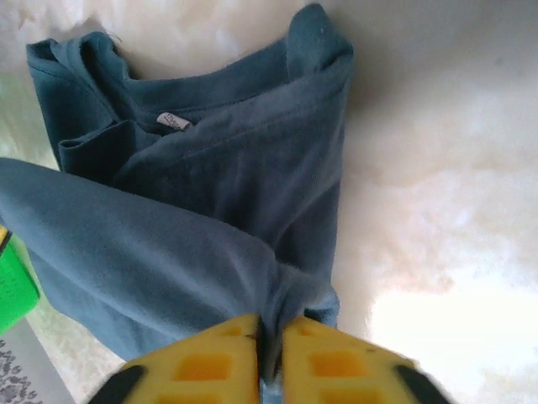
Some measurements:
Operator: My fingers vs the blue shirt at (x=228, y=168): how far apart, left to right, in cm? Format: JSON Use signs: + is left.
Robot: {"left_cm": 1.9}
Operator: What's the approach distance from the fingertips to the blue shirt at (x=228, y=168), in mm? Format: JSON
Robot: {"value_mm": 74}
